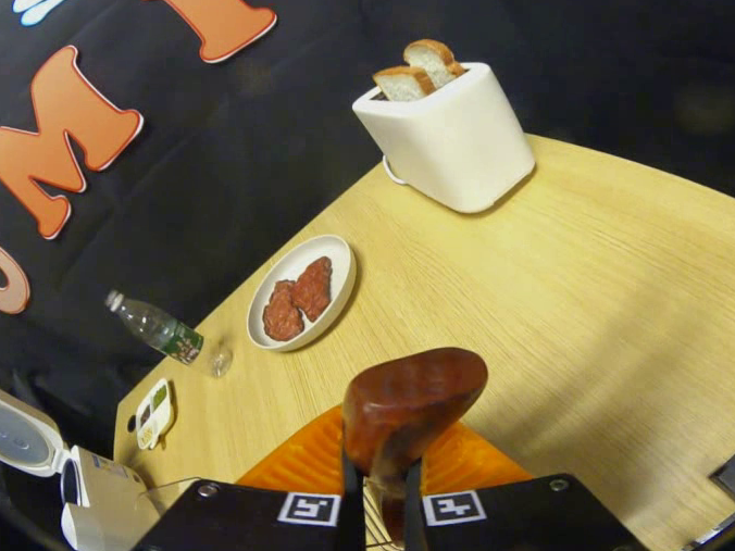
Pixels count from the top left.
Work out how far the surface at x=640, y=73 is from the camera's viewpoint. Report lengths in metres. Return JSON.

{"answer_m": 0.399}

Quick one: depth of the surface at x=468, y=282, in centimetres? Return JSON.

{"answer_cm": 34.4}

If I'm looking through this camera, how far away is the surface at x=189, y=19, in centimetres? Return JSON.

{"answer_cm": 40.5}

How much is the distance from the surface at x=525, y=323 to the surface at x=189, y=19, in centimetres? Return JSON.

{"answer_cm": 75.1}

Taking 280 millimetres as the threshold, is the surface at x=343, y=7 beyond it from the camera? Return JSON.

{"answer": true}

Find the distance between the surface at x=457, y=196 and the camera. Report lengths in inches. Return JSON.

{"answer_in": 14.3}

